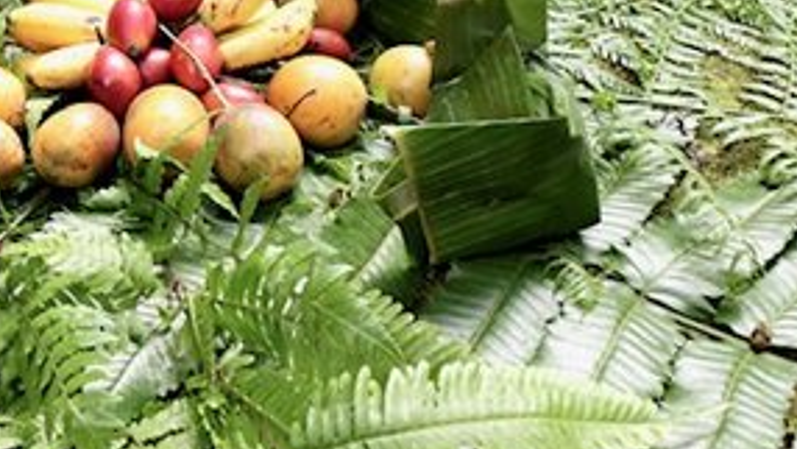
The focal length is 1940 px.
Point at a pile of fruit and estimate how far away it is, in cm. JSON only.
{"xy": [163, 73], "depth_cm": 157.7}
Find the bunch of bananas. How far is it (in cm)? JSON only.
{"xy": [168, 1], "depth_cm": 160.3}
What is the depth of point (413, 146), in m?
1.435
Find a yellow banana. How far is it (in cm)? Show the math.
Position in the image: (54, 26)
Edges: (9, 26), (104, 26)
Apparent size = 104 - 9 = 95 px
True size ≈ 7.9 cm
Depth = focal length * true size / apparent size = 1940 * 7.9 / 95 = 161.3 cm
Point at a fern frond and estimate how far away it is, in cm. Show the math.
Position in the image: (450, 419)
Edges: (243, 397), (661, 425)
Apparent size = sqrt((661 - 243)^2 + (425 - 397)^2) = 419 px
True size ≈ 27.2 cm
Depth = focal length * true size / apparent size = 1940 * 27.2 / 419 = 125.9 cm
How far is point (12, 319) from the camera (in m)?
1.391
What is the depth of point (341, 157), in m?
1.566
